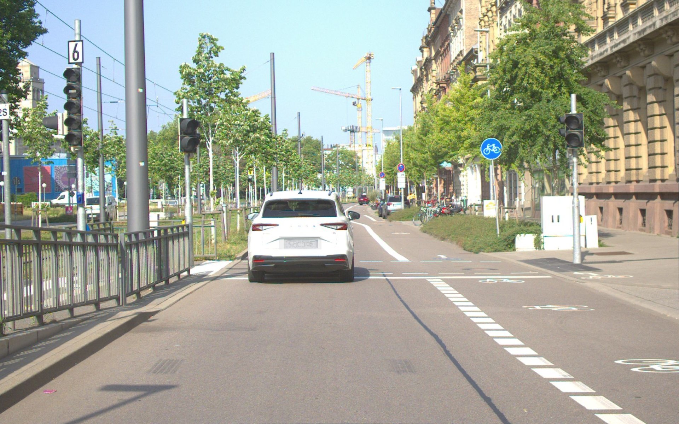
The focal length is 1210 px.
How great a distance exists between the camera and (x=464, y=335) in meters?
12.8

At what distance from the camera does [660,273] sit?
2137 cm

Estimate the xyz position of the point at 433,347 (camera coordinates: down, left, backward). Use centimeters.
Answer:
(134, -93, -1170)

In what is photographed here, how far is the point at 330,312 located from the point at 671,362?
17.7 feet

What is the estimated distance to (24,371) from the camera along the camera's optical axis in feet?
30.6

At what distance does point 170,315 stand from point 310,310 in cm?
178

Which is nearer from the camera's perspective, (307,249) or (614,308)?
(614,308)

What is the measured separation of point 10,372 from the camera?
9.25 meters

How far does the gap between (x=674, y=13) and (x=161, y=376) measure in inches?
1129

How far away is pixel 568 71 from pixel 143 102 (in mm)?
19001

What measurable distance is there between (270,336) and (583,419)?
509 cm

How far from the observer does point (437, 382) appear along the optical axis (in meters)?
9.57

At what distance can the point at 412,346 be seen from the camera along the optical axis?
11.9 meters

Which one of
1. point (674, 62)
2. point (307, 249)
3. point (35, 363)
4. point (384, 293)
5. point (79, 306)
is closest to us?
point (35, 363)

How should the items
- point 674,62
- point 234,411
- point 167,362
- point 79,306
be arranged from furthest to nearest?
1. point 674,62
2. point 79,306
3. point 167,362
4. point 234,411

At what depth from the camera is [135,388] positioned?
362 inches

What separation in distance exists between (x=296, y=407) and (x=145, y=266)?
903cm

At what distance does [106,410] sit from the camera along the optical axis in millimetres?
8352

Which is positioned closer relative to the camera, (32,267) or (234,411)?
(234,411)

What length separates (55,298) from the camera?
40.3 feet

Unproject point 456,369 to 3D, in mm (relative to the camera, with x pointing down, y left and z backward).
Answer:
(1373, -1019, -10376)

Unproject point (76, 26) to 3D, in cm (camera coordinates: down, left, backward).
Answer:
(-307, 443, -2059)

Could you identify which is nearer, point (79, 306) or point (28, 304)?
point (28, 304)
